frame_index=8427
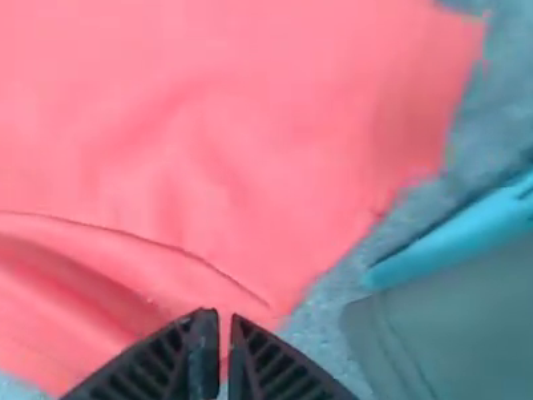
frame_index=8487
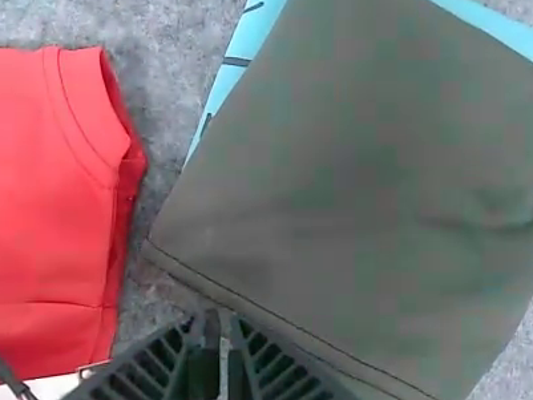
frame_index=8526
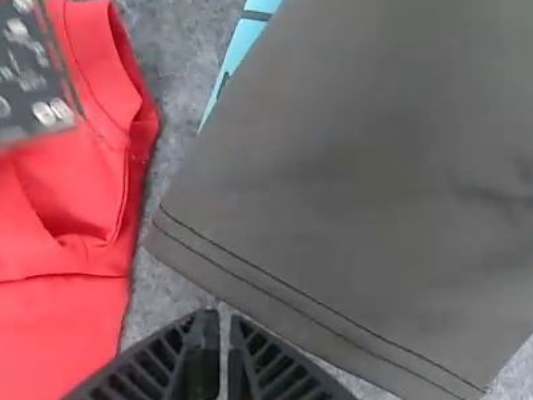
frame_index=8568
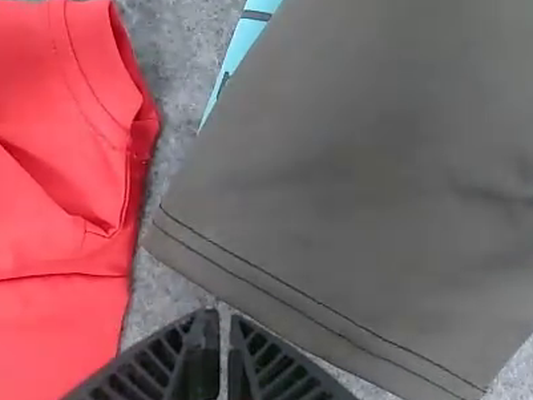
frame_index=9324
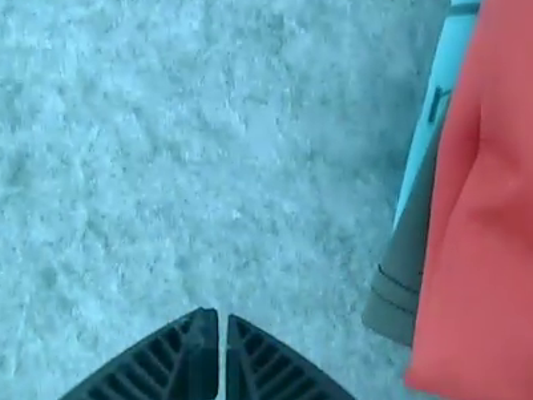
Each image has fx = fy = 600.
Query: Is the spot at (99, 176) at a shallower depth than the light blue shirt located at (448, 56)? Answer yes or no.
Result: No
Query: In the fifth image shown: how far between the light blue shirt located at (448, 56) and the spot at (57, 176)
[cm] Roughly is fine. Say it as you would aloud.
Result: Fifteen centimetres
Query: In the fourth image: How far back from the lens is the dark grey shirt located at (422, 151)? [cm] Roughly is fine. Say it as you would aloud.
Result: Twenty-four centimetres
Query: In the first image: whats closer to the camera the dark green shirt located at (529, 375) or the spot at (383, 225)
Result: The dark green shirt located at (529, 375)
